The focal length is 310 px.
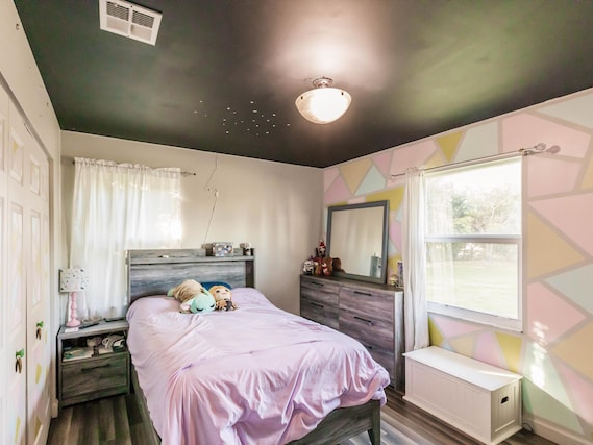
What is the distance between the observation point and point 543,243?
96.8 inches

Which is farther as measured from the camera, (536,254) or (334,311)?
(334,311)

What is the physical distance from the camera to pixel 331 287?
385 cm

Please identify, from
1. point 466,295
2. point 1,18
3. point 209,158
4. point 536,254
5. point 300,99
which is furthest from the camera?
point 209,158

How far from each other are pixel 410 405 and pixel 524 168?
2.24m

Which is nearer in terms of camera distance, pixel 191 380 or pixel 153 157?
pixel 191 380

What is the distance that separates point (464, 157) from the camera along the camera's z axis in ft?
9.74

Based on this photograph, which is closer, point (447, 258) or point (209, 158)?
point (447, 258)

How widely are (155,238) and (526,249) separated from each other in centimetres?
346

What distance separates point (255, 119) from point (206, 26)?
4.05 feet

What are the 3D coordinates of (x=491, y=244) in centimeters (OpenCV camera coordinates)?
(170, 19, 281)

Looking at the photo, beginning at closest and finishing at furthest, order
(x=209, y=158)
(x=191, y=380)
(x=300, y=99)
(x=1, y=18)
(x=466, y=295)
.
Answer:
(x=1, y=18) → (x=191, y=380) → (x=300, y=99) → (x=466, y=295) → (x=209, y=158)

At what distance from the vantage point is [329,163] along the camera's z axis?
4437 millimetres

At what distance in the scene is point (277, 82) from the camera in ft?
6.81

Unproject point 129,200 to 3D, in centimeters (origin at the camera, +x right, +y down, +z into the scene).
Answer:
(-176, -23, 319)

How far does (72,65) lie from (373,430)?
309 centimetres

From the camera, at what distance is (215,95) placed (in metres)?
2.25

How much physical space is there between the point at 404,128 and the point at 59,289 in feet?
11.6

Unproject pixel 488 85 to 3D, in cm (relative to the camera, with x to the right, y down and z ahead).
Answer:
(131, -93, 220)

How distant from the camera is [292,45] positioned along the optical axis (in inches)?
65.7

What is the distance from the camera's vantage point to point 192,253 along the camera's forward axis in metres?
3.57

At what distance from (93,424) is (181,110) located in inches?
102

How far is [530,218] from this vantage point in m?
2.54
